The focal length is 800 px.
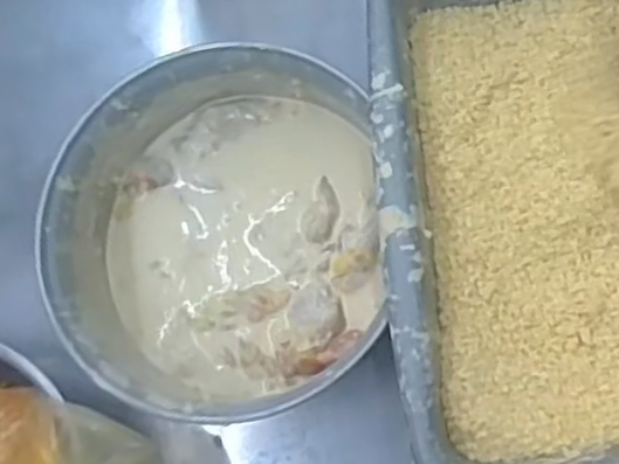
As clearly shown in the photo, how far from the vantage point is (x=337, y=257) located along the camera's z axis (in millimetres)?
559

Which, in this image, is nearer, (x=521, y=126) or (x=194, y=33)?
(x=521, y=126)

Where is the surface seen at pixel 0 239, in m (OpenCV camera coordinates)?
(-0.234, 0.003, 0.672)

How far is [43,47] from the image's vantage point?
2.286 ft

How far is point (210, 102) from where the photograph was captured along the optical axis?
1.957 ft

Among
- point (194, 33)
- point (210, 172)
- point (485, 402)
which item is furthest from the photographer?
point (194, 33)

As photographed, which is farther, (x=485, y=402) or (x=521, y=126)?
(x=521, y=126)

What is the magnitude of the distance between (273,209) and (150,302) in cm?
10.5

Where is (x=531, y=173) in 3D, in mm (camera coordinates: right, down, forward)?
(146, -38, 507)

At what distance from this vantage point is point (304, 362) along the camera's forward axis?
1.784ft

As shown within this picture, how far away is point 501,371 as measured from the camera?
0.477 metres

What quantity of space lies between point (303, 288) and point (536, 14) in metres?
0.246

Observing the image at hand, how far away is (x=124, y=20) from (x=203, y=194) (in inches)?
7.88

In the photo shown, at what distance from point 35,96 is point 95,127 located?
0.174m

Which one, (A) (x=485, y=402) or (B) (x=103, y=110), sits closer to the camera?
(A) (x=485, y=402)

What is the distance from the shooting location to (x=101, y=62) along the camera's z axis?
686 mm

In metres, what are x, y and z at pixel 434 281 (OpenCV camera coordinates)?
(0.079, 0.030, 0.493)

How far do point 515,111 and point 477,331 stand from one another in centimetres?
14.9

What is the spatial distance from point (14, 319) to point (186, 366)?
151mm

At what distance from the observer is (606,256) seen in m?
0.498

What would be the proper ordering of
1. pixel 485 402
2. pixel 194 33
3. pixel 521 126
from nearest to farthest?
1. pixel 485 402
2. pixel 521 126
3. pixel 194 33

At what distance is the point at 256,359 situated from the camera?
0.559 meters

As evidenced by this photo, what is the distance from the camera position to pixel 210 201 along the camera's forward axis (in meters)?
0.586
